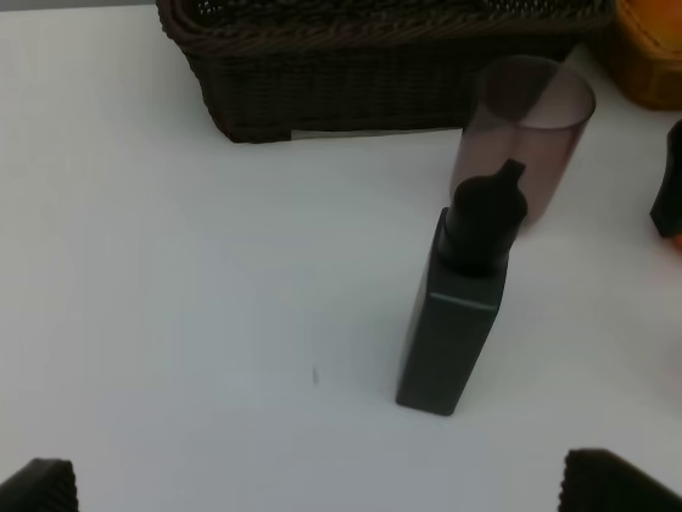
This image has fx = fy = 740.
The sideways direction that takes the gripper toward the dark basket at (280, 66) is left.
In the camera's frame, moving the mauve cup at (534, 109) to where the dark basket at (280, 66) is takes 15.8 cm left, 2.8 cm up and 0.4 cm forward.
